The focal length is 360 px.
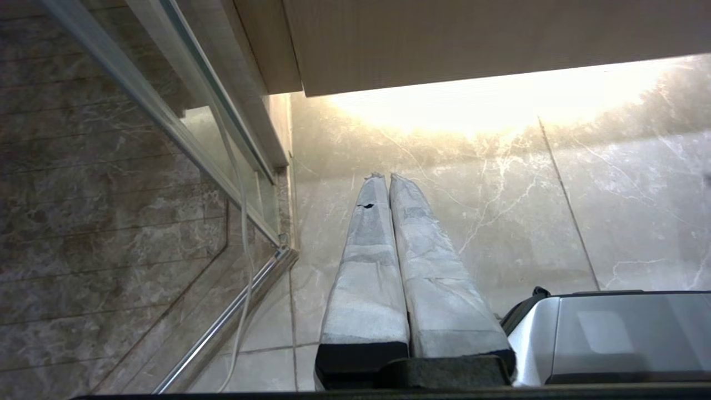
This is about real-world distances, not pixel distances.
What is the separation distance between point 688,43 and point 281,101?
2.376 feet

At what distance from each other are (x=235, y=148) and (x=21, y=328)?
20.54 inches

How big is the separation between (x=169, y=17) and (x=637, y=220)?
34.12 inches

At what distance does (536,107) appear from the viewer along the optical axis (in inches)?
32.11

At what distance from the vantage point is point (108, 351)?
1.996ft

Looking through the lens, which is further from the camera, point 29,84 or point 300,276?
point 29,84

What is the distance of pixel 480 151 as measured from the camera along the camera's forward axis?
2.558 ft

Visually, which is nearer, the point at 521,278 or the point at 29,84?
the point at 521,278

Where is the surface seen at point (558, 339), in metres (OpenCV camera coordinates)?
(0.246, 0.156, 0.419)

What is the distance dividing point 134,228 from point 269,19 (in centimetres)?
47.9

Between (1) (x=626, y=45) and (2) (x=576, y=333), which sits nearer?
(2) (x=576, y=333)

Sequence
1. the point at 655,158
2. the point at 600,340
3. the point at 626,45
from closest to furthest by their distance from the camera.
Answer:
the point at 600,340 → the point at 626,45 → the point at 655,158

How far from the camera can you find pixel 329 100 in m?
0.838

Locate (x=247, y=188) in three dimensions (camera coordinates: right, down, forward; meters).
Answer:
(-0.146, -0.027, 0.504)

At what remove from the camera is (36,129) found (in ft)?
2.553

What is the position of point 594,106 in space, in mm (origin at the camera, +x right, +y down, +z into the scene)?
(562, -232, 812)

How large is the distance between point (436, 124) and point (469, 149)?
0.092 metres

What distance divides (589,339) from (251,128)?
542 mm

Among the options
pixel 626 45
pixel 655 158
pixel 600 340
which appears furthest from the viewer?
pixel 655 158

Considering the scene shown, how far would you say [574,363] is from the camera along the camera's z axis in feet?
1.347

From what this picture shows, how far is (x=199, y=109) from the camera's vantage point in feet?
1.201

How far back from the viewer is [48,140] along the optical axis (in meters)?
0.767

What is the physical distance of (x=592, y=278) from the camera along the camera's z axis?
0.679 m
